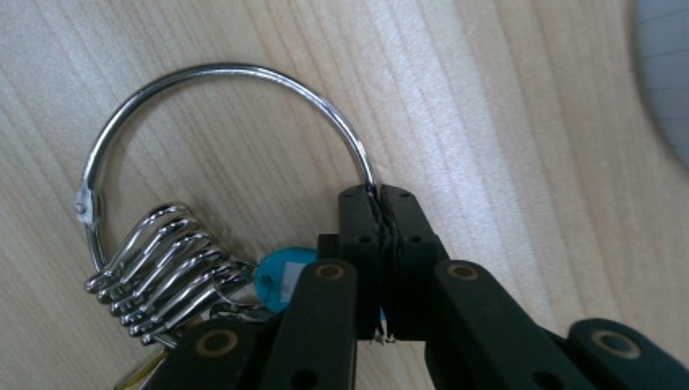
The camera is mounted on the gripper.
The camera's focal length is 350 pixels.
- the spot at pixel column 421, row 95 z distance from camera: 10 centimetres.
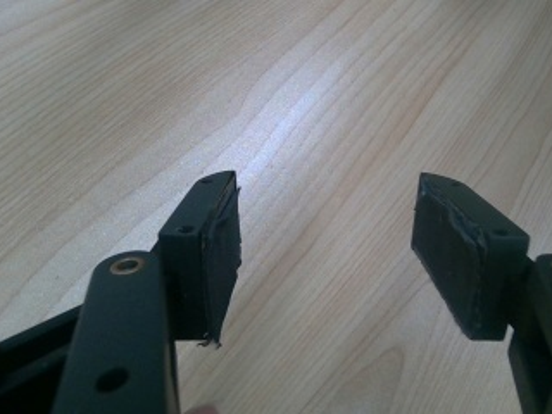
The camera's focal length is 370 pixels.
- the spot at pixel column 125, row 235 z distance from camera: 15 centimetres.
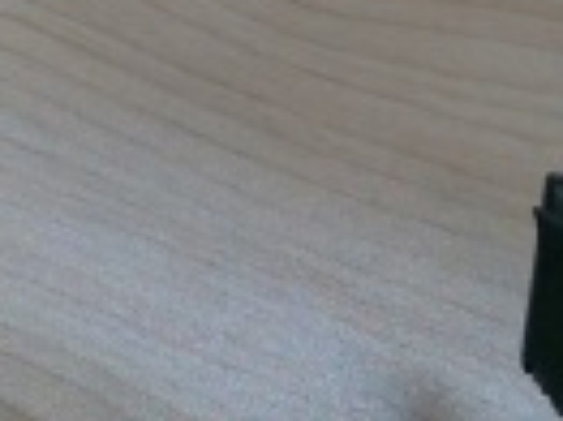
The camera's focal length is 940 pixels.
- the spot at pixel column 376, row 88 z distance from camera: 15 centimetres.
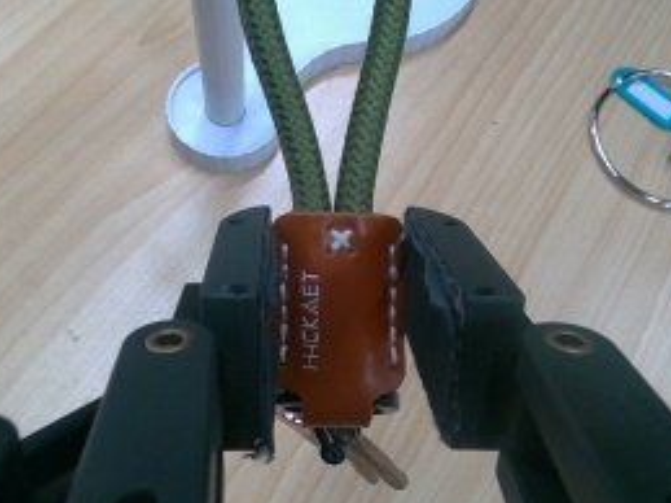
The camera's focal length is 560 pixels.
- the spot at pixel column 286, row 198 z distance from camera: 28 centimetres.
